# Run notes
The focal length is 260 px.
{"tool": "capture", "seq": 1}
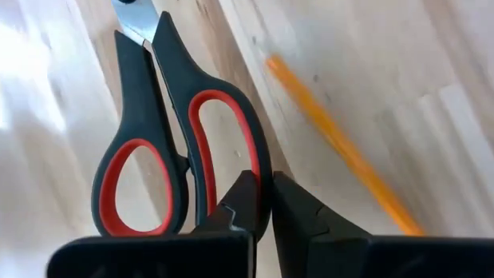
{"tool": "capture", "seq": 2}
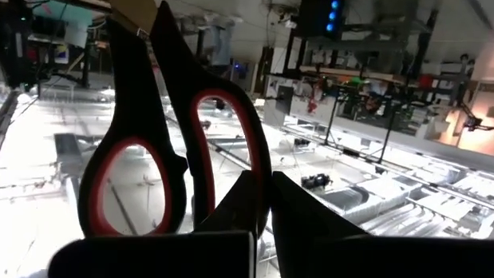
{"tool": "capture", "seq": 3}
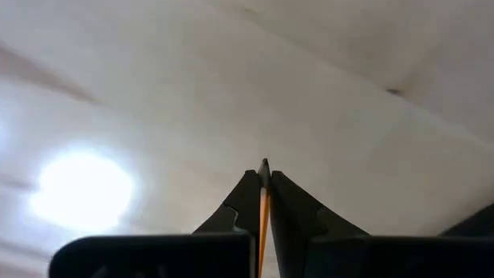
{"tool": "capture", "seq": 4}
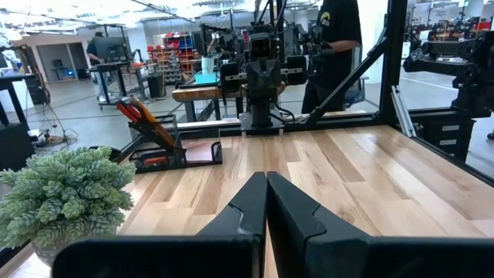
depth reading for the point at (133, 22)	436.9 centimeters
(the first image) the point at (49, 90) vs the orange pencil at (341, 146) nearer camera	The orange pencil at (341, 146)
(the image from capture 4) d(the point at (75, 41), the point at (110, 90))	94.4 centimeters
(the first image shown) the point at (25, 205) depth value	18.2 centimeters
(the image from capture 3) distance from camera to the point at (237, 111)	13.3 centimeters
